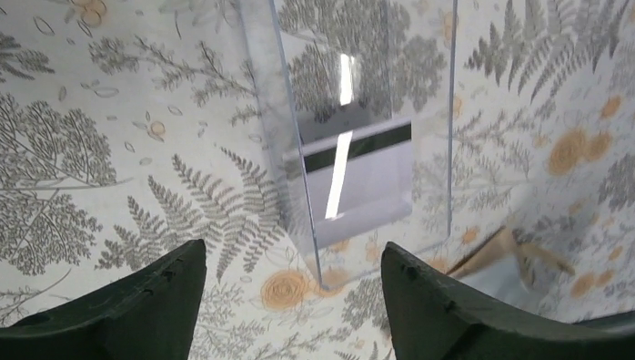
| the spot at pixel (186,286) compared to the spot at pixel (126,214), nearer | the spot at pixel (186,286) |
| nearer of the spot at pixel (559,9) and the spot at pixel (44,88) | the spot at pixel (44,88) |
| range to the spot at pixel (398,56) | 26.6 centimeters |
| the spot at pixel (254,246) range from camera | 27.9 centimeters |
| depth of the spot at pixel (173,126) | 22.4 centimeters |
